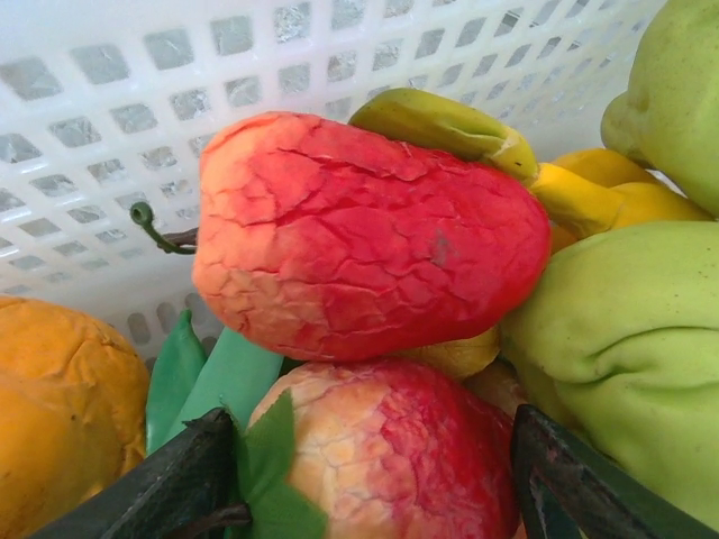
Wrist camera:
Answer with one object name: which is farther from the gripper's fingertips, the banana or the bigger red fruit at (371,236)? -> the banana
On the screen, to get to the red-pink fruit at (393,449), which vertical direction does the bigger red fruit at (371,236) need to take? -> down
